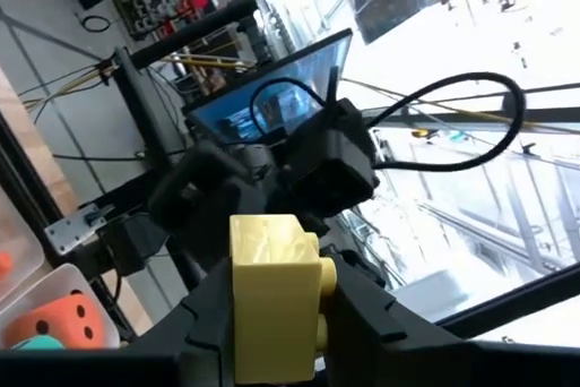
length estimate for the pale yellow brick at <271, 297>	4.1 cm
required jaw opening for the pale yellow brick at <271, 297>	1.9 cm
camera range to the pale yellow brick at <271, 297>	7.8 cm
